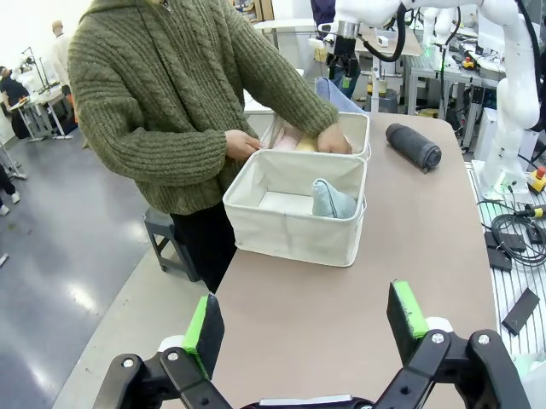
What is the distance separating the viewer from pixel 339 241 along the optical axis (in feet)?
1.933

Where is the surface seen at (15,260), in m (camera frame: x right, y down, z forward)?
(-2.251, 0.455, 2.023)

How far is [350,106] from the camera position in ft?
3.378

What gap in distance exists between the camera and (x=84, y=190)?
2.634m

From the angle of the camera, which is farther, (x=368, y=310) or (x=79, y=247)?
(x=79, y=247)

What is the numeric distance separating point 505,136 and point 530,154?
1518 mm

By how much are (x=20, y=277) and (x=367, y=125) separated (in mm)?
2647

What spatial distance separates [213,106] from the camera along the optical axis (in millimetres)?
724

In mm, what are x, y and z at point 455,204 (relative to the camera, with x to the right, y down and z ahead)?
(490, -12, 729)

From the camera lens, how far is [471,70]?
72.65 inches

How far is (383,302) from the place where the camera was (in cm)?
56.3

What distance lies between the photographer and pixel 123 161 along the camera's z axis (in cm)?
56.3

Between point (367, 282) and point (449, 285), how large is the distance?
0.182 m

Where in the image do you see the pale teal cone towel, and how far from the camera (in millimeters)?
(330, 200), 564 millimeters

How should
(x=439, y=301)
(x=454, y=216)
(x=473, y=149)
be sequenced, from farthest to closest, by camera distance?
(x=473, y=149) > (x=454, y=216) > (x=439, y=301)

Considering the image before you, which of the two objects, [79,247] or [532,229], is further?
[79,247]

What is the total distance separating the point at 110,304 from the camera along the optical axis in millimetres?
1655

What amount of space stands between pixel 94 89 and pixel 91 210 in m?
2.230
